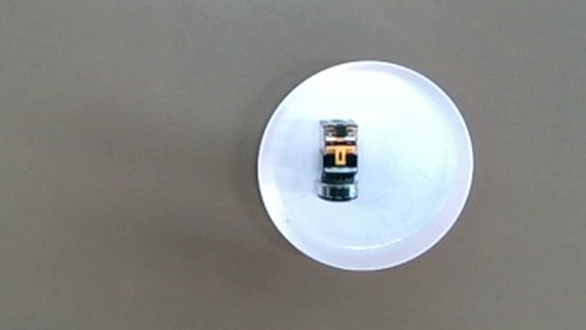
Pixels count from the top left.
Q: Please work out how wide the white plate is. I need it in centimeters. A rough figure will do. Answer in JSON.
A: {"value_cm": 19}
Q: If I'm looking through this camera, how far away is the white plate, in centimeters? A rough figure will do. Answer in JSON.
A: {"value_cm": 57}
